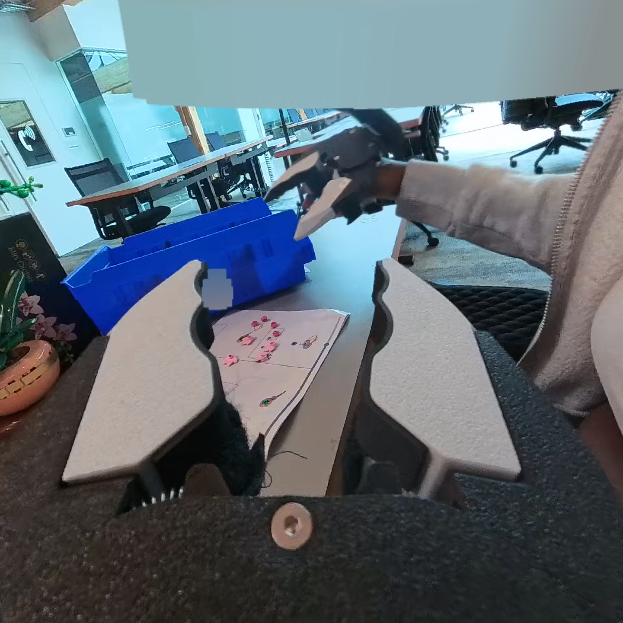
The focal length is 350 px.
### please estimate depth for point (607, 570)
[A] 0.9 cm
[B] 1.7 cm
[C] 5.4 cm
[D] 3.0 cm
C

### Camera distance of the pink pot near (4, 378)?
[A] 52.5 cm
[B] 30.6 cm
B

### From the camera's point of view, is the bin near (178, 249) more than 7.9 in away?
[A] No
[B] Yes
B

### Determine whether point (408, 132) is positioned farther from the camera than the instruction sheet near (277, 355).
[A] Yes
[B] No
A

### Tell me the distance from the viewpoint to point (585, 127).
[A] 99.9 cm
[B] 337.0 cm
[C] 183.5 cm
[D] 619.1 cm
B

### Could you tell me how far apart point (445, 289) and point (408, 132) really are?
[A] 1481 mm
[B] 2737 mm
A

